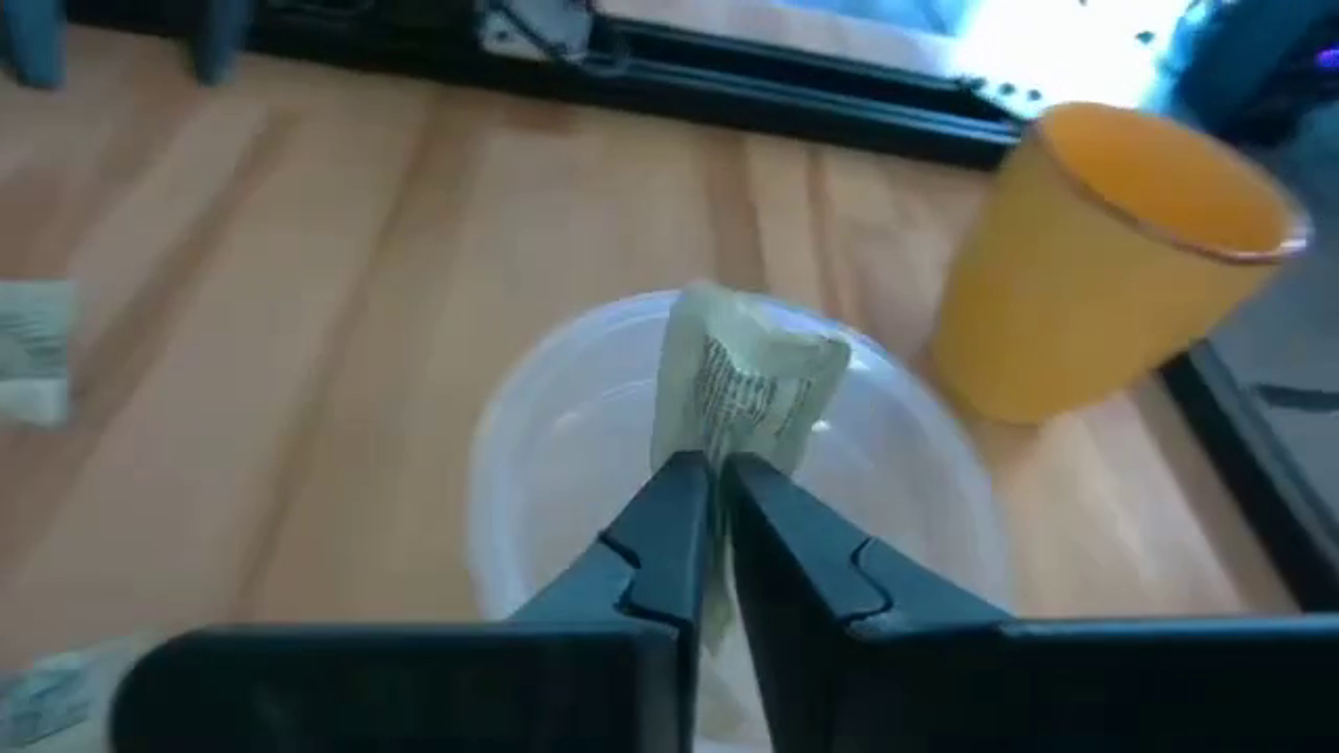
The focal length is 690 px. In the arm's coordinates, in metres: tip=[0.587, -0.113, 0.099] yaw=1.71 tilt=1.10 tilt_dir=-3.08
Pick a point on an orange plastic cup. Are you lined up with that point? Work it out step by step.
Orange plastic cup: pixel (1137, 229)
Where the gripper would land if lowered vertically: (649, 693)
Gap right in the image: about 0.125 m
Gap up in the image: about 0.100 m
Image right, in the arm's axes = (cos(yaw), sin(yaw)) = (cos(1.71), sin(1.71)) = (-0.139, 0.990)
Image up, in the arm's axes = (-sin(yaw), cos(yaw)) = (-0.990, -0.139)
Move = gap right * image right + gap up * image up = 0.125 * (-0.139, 0.990) + 0.100 * (-0.990, -0.139) = (-0.116, 0.110) m
Target = tip + move = (0.587, -0.113) + (-0.116, 0.110) = (0.471, -0.003) m
Length of the move = sqrt((-0.116)^2 + 0.110^2) = 0.160 m
Lined up (within 0.02 m)? 0.160 >= 0.02, so no
